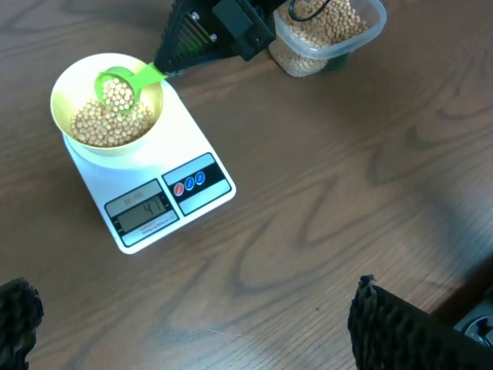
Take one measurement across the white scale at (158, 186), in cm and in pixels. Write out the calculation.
Real span: about 14.9 cm
Edges: (92, 198), (204, 136)
Span in pixels = sqrt((204 - 92)^2 + (198 - 136)^2) = 128 px
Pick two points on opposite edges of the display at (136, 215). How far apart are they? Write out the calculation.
Real span: about 5.2 cm
Edges: (120, 225), (161, 202)
Span in pixels = sqrt((161 - 120)^2 + (225 - 202)^2) = 47 px
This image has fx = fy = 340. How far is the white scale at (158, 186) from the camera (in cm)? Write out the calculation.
Distance from the camera = focal length * real span / span in pixels = 340 * 14.9 / 128 = 39.6 cm
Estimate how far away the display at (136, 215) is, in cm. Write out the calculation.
Distance from the camera = focal length * real span / span in pixels = 340 * 5.2 / 47 = 37.6 cm
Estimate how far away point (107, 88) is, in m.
0.39
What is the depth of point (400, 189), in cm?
43.4
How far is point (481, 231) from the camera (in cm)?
42.3
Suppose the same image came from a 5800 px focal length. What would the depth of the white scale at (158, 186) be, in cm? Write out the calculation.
Distance from the camera = focal length * real span / span in pixels = 5800 * 14.9 / 128 = 675.2 cm
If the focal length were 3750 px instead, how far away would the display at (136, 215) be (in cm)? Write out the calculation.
Distance from the camera = focal length * real span / span in pixels = 3750 * 5.2 / 47 = 414.9 cm
